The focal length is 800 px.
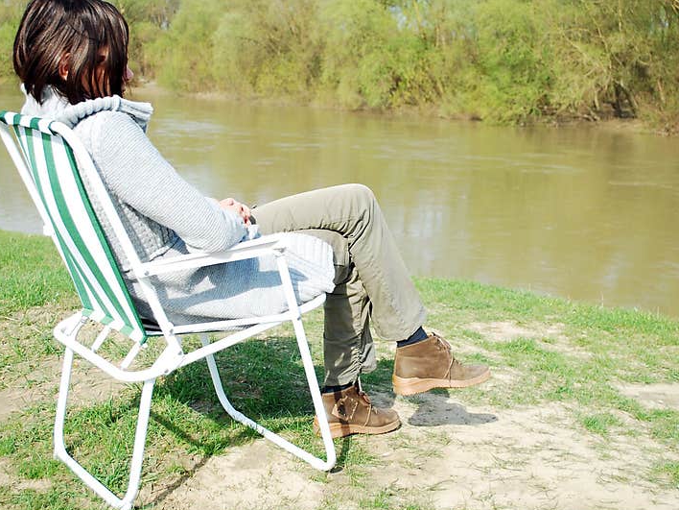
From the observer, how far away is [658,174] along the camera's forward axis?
57.1ft

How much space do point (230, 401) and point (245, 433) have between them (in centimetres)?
32

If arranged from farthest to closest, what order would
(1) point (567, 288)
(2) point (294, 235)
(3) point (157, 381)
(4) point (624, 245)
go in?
(4) point (624, 245), (1) point (567, 288), (3) point (157, 381), (2) point (294, 235)

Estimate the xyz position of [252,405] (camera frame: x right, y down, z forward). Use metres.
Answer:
(-0.35, 0.62, 3.25)

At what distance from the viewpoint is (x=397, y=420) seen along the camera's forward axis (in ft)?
10.1

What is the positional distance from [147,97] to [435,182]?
88.2 feet

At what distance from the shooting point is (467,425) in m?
3.22

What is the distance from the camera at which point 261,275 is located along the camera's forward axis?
2.52 m

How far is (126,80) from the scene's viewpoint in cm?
243

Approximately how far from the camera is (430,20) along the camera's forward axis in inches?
1251

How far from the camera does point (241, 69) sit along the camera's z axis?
3855 centimetres

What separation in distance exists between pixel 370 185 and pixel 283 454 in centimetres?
1312

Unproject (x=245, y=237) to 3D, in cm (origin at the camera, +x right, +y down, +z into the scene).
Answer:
(-30, -6, 256)

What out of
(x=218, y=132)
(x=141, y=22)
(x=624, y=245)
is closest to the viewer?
(x=624, y=245)

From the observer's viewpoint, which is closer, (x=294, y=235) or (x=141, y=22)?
(x=294, y=235)

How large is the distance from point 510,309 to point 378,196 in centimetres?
921

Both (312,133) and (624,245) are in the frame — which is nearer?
(624,245)

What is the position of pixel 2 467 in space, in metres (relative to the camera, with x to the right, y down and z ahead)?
(-1.14, 0.72, 2.70)

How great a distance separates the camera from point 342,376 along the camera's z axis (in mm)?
2918

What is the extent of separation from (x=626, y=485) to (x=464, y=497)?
0.61 metres

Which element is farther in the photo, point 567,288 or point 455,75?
point 455,75

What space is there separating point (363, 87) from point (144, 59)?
1840 cm

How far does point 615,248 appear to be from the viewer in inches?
439
